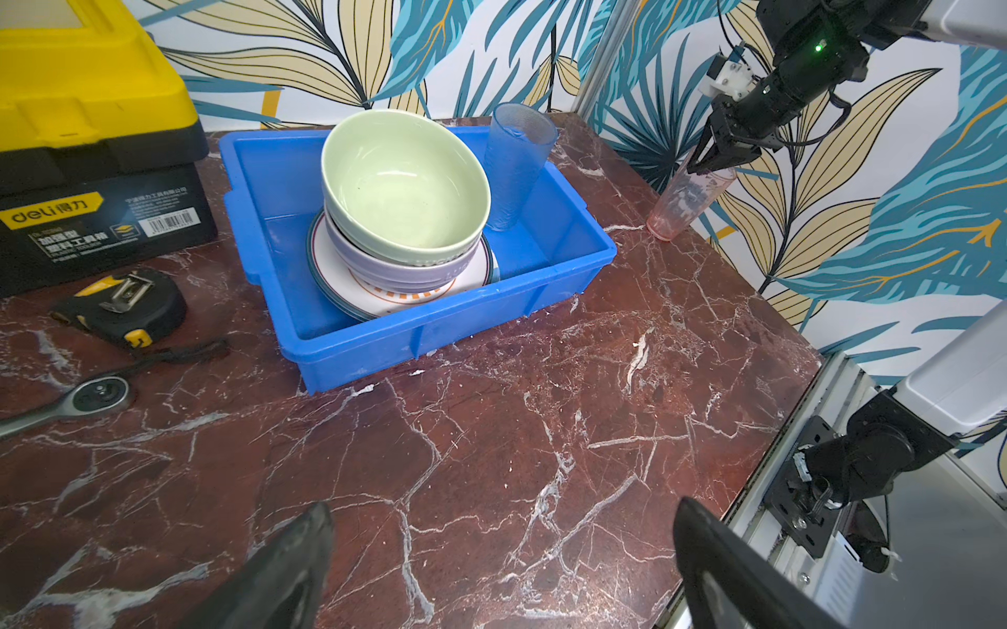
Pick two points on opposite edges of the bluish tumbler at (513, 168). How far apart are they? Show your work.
Real size: about 7.3 cm
Edge pixels: (485, 155), (537, 180)
Size in the image = sqrt((537 - 485)^2 + (180 - 155)^2) = 58 px
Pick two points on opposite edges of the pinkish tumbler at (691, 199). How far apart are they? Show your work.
Real size: about 7.7 cm
Edge pixels: (671, 179), (703, 211)
Size in the image = sqrt((703 - 671)^2 + (211 - 179)^2) = 45 px
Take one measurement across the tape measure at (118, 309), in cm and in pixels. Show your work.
Real size: about 6.3 cm
Edge pixels: (102, 278), (139, 347)
Size in the image = sqrt((139 - 102)^2 + (347 - 278)^2) = 78 px
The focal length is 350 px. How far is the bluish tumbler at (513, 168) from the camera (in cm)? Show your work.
Depth = focal length * real size / size in the image = 350 * 7.3 / 58 = 44.1 cm
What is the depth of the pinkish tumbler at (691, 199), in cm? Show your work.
Depth = focal length * real size / size in the image = 350 * 7.7 / 45 = 59.9 cm
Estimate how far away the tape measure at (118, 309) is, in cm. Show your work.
Depth = focal length * real size / size in the image = 350 * 6.3 / 78 = 28.3 cm
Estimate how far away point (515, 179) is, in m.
0.456
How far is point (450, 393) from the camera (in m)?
0.370
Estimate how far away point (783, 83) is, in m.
0.418
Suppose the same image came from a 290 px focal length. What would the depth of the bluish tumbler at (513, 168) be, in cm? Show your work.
Depth = focal length * real size / size in the image = 290 * 7.3 / 58 = 36.5 cm
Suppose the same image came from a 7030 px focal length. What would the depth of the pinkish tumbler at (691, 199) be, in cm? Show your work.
Depth = focal length * real size / size in the image = 7030 * 7.7 / 45 = 1202.9 cm
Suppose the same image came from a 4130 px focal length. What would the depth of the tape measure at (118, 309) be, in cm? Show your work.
Depth = focal length * real size / size in the image = 4130 * 6.3 / 78 = 333.6 cm
